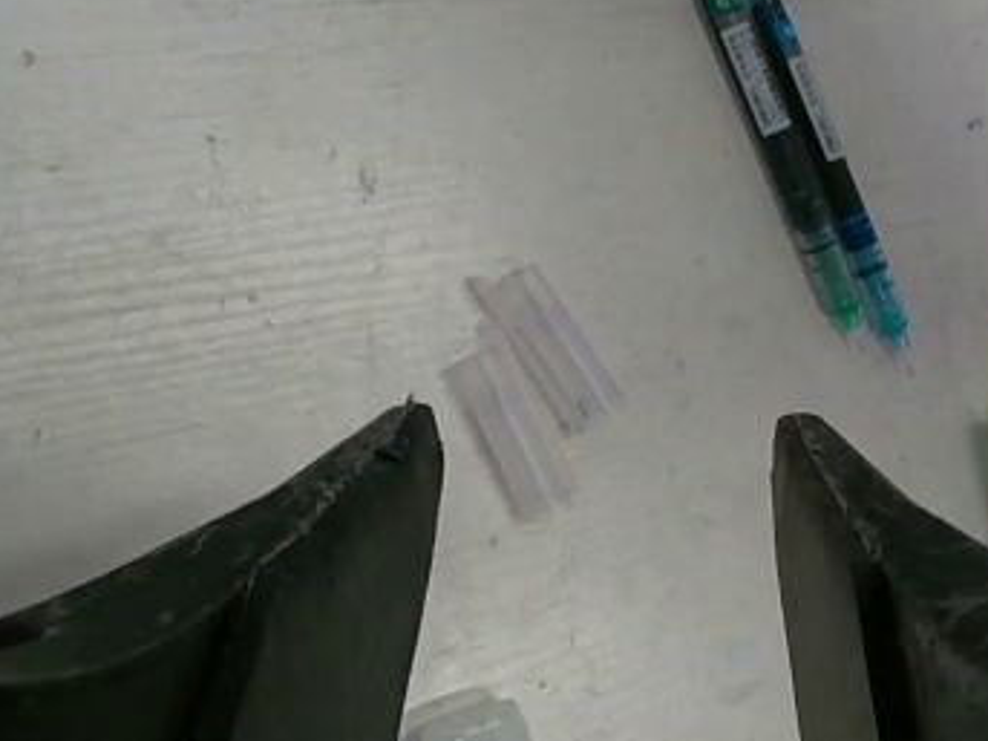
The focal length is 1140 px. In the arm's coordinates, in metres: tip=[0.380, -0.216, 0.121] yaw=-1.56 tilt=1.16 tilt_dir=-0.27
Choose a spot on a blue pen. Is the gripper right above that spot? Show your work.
Blue pen: pixel (773, 24)
Spot straight below the gripper: (346, 471)
Error right in the picture ≈ 0.105 m
Error up in the picture ≈ 0.122 m
Picture right, in the arm's axes = (cos(yaw), sin(yaw)) = (cos(-1.56), sin(-1.56)) = (0.011, -1.000)
Picture up, in the arm's axes = (-sin(yaw), cos(yaw)) = (1.000, 0.011)
Move = error right * picture right + error up * picture up = 0.105 * (0.011, -1.000) + 0.122 * (1.000, 0.011) = (0.123, -0.104) m
Target = tip + move = (0.380, -0.216) + (0.123, -0.104) = (0.503, -0.320) m
Length of the move = sqrt(0.123^2 + (-0.104)^2) = 0.161 m
Lined up (within 0.02 m)? 0.161 >= 0.02, so no
